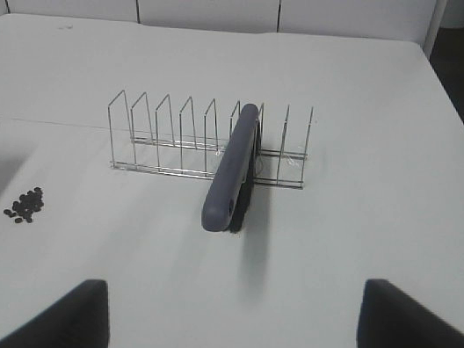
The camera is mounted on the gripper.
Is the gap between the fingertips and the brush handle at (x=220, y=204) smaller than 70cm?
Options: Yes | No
Yes

